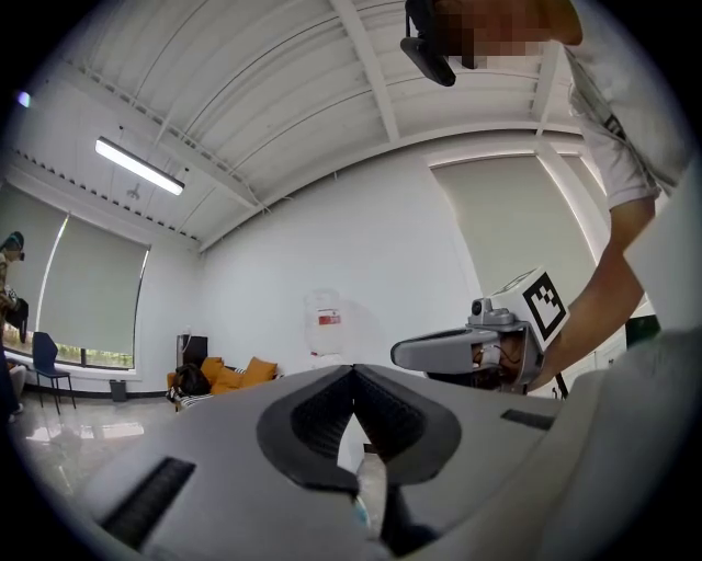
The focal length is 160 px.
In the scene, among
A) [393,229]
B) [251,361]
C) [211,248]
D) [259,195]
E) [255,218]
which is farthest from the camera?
[211,248]

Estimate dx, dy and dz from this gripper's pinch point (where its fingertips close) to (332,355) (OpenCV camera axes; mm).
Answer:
(-131, 443, 929)

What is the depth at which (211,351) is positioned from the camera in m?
2.005

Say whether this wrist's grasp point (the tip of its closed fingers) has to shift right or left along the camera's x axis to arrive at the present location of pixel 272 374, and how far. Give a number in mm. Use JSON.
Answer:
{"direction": "left", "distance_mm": 757}

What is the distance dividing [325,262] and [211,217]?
2434 millimetres

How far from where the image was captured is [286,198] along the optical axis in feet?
6.823

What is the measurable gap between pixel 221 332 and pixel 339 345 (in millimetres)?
2019

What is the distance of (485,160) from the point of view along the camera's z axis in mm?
1312

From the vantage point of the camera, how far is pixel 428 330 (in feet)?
3.496

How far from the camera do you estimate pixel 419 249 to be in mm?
1235

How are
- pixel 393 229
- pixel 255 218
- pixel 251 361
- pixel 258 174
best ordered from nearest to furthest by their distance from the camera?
pixel 393 229
pixel 251 361
pixel 258 174
pixel 255 218

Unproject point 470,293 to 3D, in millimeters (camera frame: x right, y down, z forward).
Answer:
(832, 86, 1018)

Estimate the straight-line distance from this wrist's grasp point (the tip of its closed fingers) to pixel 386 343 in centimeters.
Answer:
114.3

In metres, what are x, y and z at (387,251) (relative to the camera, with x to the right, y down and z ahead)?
(0.297, -0.243, 1.330)

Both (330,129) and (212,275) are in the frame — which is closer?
(330,129)

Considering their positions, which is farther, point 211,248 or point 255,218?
point 211,248

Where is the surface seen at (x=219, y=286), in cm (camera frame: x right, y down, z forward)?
(-212.0, 9.1, 225.9)

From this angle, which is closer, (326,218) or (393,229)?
(393,229)

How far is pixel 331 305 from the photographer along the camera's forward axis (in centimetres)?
114.7

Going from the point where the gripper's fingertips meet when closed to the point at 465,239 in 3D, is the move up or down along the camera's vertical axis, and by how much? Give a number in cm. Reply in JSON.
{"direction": "up", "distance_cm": 40.9}

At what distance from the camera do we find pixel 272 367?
1374 millimetres

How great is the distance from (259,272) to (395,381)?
217.2 centimetres

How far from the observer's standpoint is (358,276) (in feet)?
4.508

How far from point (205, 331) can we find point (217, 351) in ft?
1.888

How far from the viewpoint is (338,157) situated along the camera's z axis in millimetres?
1642

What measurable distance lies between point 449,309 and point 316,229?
4.744 feet

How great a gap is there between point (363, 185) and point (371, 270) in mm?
972
